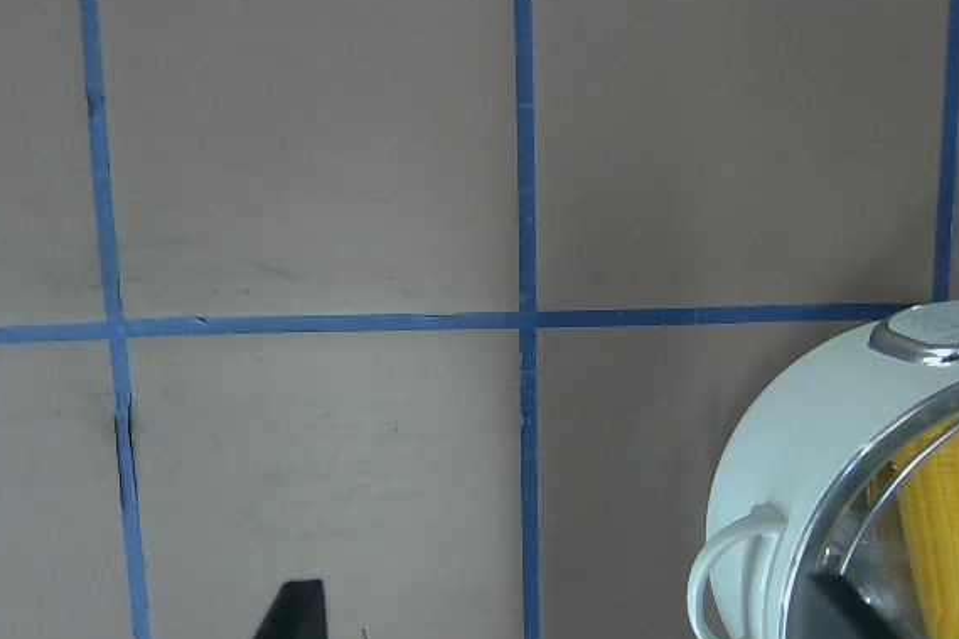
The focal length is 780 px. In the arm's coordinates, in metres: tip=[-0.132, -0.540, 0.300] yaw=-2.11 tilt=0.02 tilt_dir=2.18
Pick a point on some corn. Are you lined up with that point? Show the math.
Corn: pixel (958, 510)
Going straight down, the gripper lands at: (522, 351)
Gap right in the picture ≈ 0.207 m
Gap up in the picture ≈ -0.063 m
Picture right, in the arm's axes = (cos(yaw), sin(yaw)) = (cos(-2.11), sin(-2.11)) = (-0.513, -0.858)
Picture up, in the arm's axes = (-sin(yaw), cos(yaw)) = (0.858, -0.513)
Move = gap right × picture right + gap up × picture up = 0.207 × (-0.513, -0.858) + (-0.063) × (0.858, -0.513) = (-0.160, -0.145) m
Goal = tip + move = (-0.132, -0.540) + (-0.160, -0.145) = (-0.292, -0.685) m
Distance to move = √((-0.160)² + (-0.145)²) = 0.216 m
Lined up (within 0.02 m)? 0.216 ≥ 0.02, so no
